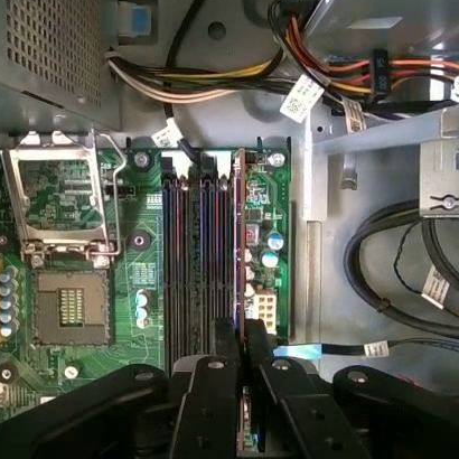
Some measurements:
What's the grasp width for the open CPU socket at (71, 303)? I'd estimate 3.9 cm.
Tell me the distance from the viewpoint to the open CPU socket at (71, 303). 23.9 cm.
